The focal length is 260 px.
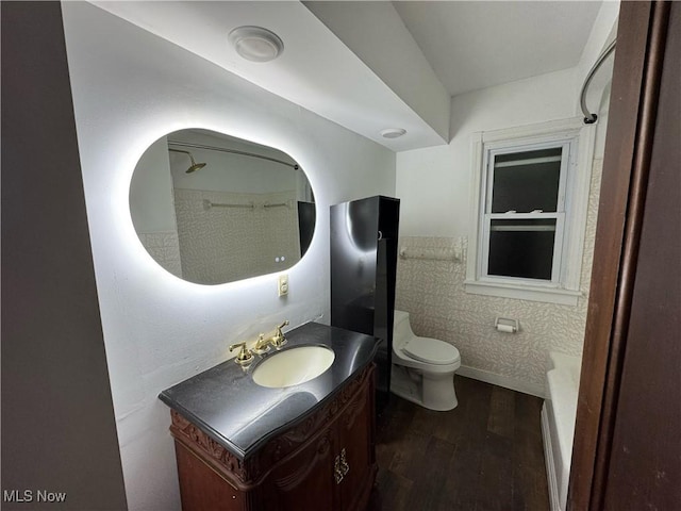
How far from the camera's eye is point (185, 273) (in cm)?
108

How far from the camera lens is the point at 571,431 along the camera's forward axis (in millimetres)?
1325

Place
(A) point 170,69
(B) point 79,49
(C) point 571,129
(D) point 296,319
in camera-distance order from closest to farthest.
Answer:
(B) point 79,49 < (A) point 170,69 < (D) point 296,319 < (C) point 571,129

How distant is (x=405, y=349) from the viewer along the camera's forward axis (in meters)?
2.10

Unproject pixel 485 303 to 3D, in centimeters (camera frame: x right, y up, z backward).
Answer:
(127, -42, -230)

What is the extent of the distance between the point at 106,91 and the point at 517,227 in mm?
2650

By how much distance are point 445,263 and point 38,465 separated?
250 centimetres

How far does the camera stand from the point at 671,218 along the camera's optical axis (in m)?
0.35

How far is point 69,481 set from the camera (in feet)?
1.34

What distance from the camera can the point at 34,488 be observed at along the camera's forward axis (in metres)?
0.36

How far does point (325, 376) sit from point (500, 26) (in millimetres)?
2062

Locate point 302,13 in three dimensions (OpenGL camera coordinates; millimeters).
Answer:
(-119, 764, -828)

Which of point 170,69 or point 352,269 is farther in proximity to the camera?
point 352,269

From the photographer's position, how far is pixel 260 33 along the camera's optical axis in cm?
91

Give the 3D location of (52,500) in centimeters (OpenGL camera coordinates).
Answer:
(-42, -36, -38)

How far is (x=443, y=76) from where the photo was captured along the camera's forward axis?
197 cm

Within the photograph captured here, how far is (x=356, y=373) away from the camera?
114 centimetres

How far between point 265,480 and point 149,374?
58 cm

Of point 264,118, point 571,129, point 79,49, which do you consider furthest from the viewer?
point 571,129

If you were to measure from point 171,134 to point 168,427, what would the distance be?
3.73 feet

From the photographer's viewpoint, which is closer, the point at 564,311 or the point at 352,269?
the point at 352,269

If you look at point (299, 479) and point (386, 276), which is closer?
point (299, 479)

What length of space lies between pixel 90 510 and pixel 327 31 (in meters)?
1.33
